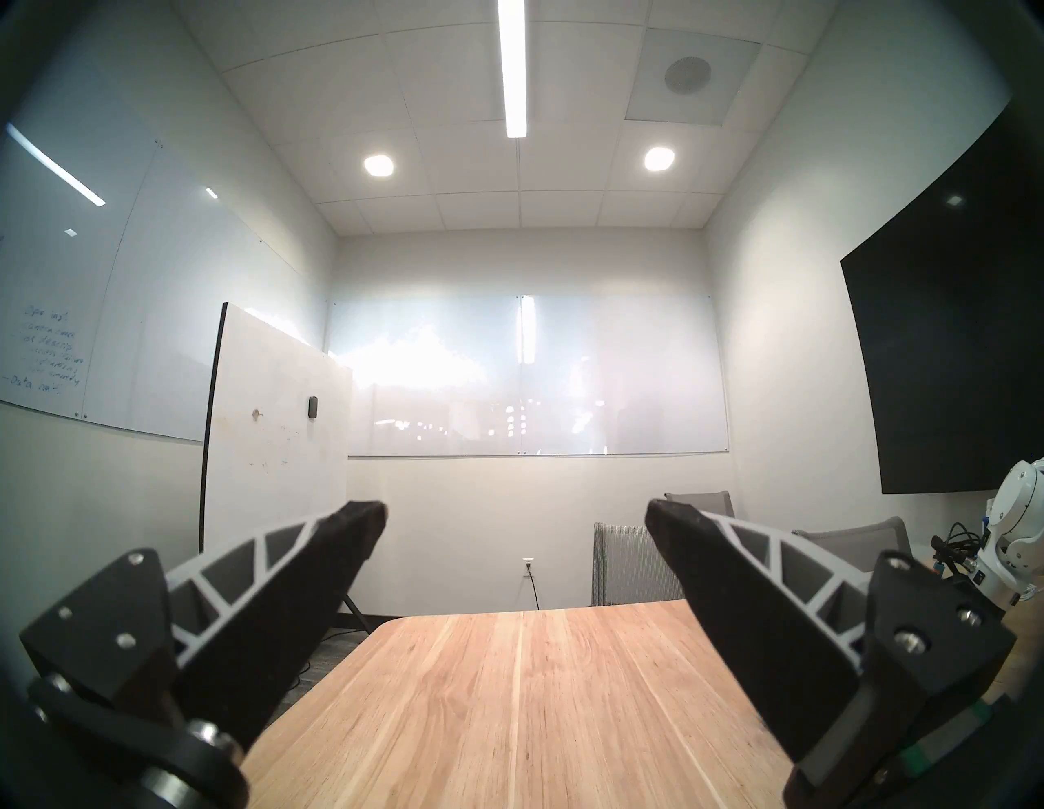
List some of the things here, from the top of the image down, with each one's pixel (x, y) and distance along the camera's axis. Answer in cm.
long ceiling light: [511, 13], 146.5 cm
round ceiling speaker: [686, 76], 186.9 cm
round ceiling light: [657, 159], 248.8 cm
round ceiling light: [380, 165], 254.4 cm
wall-mounted whiteboard: [631, 374], 291.9 cm
wall-mounted whiteboard: [276, 452], 194.0 cm
gray mesh chair: [719, 503], 256.9 cm
gray mesh chair: [861, 547], 105.2 cm
gray mesh chair: [628, 567], 119.9 cm

